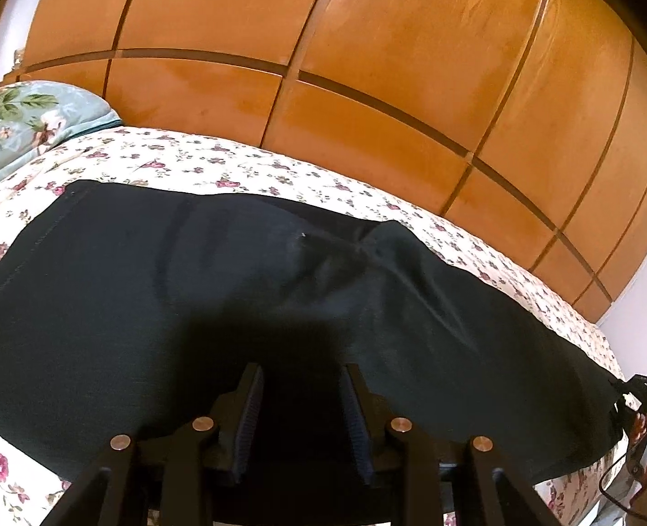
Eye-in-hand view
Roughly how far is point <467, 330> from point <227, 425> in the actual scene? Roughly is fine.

20 centimetres

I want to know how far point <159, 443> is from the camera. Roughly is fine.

6 centimetres

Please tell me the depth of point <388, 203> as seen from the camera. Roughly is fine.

46 centimetres

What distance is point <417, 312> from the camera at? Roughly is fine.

20 centimetres

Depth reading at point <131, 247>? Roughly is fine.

14 centimetres

